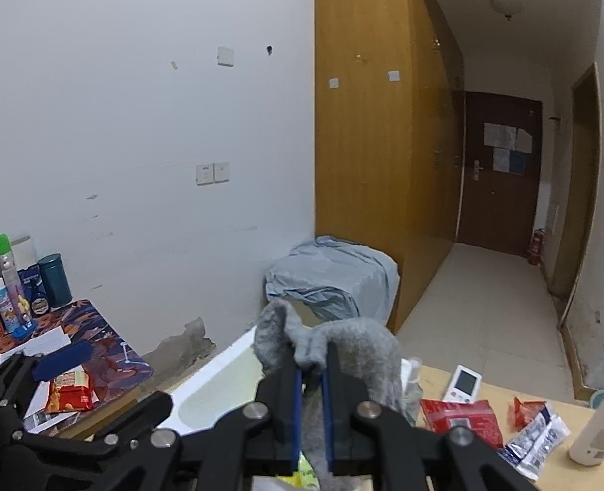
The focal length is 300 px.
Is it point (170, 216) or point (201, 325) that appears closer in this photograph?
point (170, 216)

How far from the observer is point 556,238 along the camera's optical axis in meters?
2.266

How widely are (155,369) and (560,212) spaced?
3526 millimetres

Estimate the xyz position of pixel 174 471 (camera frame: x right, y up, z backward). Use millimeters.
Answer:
(-32, -54, -54)

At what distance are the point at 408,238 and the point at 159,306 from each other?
1322 mm

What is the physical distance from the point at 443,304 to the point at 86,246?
7.573ft

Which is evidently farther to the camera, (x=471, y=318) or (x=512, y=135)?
(x=512, y=135)

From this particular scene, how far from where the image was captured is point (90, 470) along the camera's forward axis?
0.270ft

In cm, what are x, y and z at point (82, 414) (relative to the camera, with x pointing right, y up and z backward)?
(-36.4, -26.3, -33.6)

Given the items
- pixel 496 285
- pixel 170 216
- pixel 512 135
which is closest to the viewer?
pixel 170 216

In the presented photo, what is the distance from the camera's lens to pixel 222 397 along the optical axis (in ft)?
0.852

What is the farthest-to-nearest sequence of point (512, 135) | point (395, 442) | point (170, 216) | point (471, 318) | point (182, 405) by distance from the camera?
1. point (512, 135)
2. point (471, 318)
3. point (170, 216)
4. point (182, 405)
5. point (395, 442)

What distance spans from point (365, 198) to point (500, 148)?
8.918 ft

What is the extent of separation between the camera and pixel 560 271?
6.724 feet

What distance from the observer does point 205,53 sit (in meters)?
1.024

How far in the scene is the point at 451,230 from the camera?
311.1 cm

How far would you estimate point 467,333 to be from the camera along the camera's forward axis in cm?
176.5

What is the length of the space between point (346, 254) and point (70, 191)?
1360mm

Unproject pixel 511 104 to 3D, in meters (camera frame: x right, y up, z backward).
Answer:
(2.566, 1.849, -2.790)

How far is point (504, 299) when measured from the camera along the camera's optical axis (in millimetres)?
2161

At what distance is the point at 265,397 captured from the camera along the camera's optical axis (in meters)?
0.085

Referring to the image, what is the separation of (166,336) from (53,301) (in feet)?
1.788
